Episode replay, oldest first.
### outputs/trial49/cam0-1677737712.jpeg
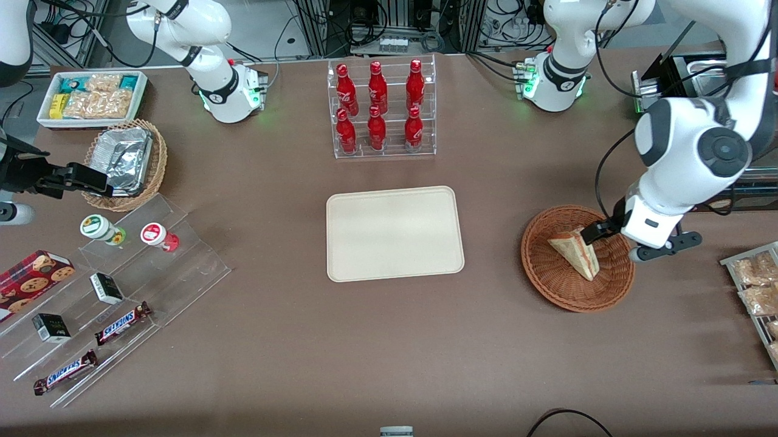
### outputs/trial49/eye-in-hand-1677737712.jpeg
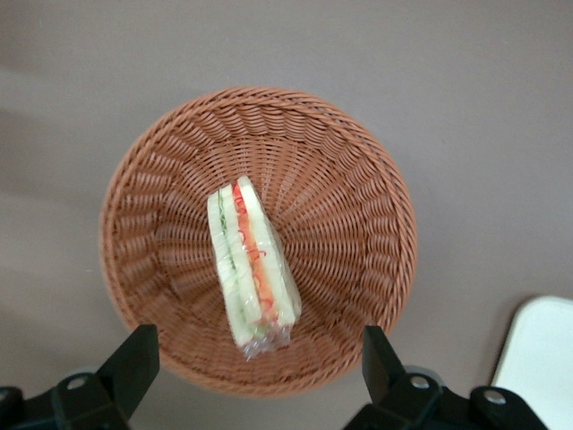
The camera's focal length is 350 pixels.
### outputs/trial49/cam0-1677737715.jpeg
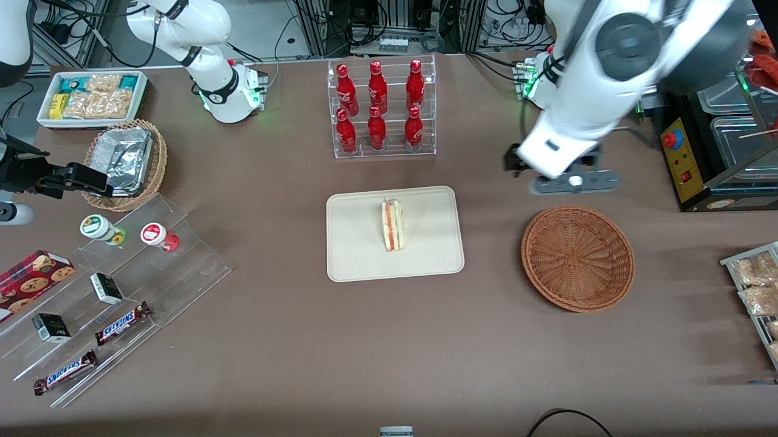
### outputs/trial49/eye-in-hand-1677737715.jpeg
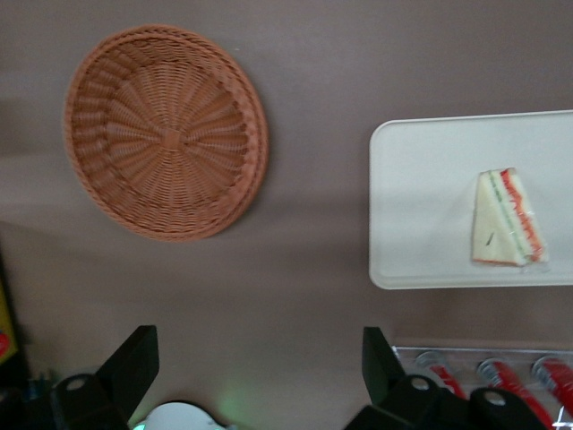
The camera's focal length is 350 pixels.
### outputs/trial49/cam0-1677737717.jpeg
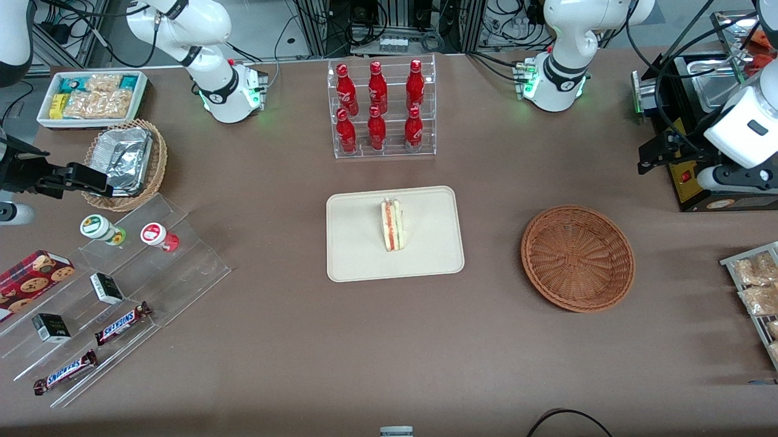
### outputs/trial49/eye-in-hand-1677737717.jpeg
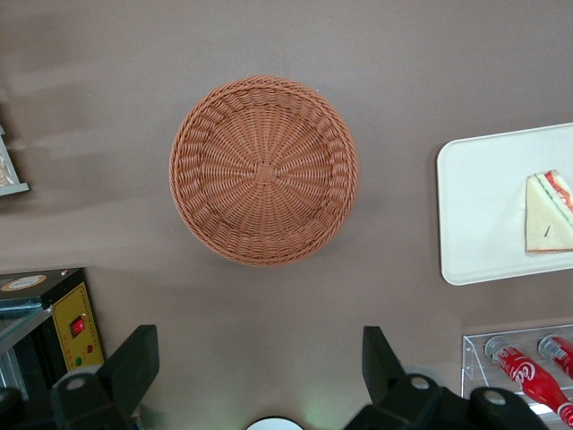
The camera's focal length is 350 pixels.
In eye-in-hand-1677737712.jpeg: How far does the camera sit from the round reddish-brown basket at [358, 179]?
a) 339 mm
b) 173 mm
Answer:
a
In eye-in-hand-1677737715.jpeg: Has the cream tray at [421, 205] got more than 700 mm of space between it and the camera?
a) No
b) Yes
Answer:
a
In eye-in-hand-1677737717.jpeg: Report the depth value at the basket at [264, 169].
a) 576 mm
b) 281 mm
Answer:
a
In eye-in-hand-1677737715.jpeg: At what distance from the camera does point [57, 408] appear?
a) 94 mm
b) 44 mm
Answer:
a
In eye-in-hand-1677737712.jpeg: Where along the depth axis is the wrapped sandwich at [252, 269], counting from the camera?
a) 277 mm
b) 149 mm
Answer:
a
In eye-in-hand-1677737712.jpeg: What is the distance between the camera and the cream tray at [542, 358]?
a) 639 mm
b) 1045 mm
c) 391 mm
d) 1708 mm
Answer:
c
